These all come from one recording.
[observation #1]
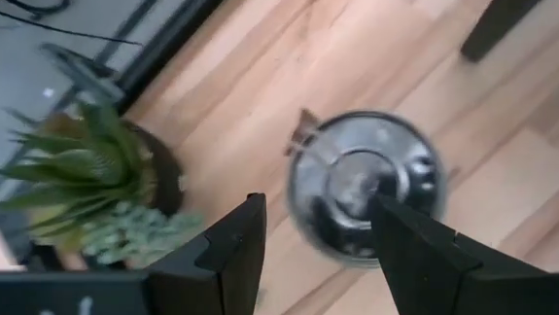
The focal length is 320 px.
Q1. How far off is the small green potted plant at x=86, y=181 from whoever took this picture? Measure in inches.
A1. 7.3 in.

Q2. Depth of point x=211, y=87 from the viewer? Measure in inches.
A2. 11.2 in.

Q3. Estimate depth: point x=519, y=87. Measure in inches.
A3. 8.2 in.

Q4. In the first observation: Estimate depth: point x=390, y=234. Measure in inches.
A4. 3.5 in.

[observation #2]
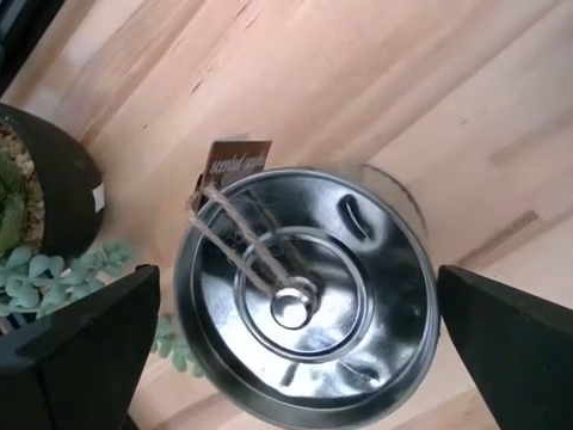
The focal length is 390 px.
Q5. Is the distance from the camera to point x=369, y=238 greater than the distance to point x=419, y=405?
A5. No.

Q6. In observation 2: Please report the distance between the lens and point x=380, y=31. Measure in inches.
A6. 6.8 in.

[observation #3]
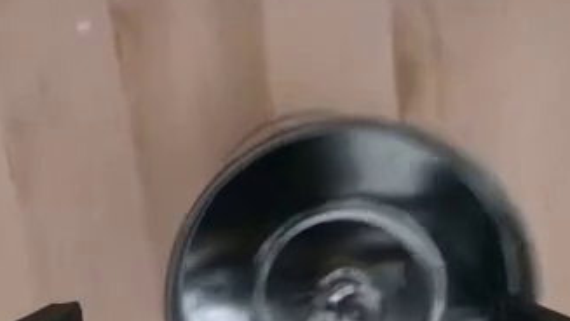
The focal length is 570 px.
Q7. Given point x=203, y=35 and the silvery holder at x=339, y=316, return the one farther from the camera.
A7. Point x=203, y=35.

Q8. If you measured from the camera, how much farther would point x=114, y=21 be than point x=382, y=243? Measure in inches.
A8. 3.1 in.

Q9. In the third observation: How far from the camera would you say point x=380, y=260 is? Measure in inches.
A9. 4.5 in.

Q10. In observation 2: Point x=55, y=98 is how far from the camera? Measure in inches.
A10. 8.8 in.

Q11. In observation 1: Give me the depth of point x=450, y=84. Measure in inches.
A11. 8.8 in.

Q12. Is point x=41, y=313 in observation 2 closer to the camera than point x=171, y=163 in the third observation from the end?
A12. Yes.

